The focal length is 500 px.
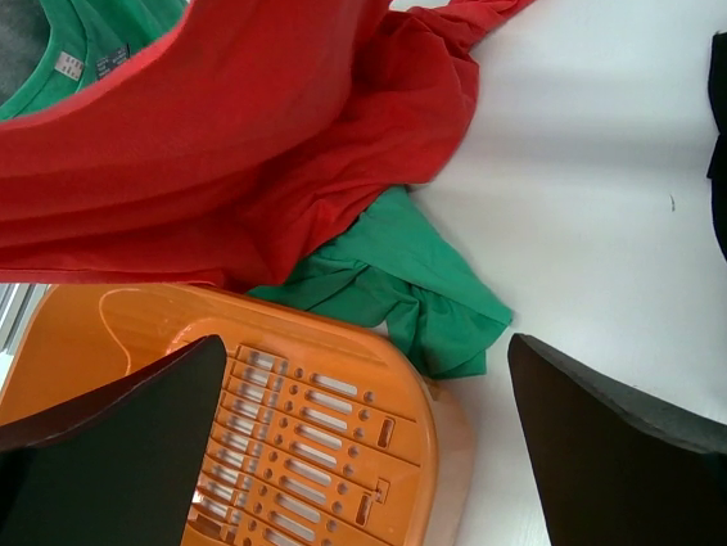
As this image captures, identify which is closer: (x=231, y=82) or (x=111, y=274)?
(x=231, y=82)

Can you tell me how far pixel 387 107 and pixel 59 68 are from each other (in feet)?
0.869

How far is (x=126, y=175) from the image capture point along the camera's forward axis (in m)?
0.251

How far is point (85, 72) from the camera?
0.421 m

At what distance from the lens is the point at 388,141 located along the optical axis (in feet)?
1.463

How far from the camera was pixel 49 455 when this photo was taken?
0.070 meters

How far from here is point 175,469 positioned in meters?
0.113

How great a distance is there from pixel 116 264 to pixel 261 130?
11.4 cm

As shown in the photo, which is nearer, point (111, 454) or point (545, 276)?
point (111, 454)

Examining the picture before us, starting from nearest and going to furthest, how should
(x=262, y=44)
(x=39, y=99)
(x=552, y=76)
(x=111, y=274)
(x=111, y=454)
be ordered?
(x=111, y=454) → (x=262, y=44) → (x=111, y=274) → (x=39, y=99) → (x=552, y=76)

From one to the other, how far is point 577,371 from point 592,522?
0.031 m

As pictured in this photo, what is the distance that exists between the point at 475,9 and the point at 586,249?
26.2 centimetres

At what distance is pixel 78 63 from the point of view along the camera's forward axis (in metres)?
0.413

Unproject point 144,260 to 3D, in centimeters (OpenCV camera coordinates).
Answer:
(-13.4, -0.8, 30.7)

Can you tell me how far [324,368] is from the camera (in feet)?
1.508

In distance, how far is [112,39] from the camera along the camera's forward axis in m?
0.451

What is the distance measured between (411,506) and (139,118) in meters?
0.327

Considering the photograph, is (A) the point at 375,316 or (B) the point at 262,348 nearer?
(A) the point at 375,316

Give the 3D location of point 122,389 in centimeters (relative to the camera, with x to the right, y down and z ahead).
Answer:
(-4.9, 2.4, 10.1)

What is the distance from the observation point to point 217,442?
48.4 centimetres

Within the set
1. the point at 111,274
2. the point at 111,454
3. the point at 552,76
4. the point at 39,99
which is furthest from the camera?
the point at 552,76

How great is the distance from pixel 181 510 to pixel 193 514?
416 millimetres

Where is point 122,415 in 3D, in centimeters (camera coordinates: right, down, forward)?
(-4.4, 2.6, 9.1)
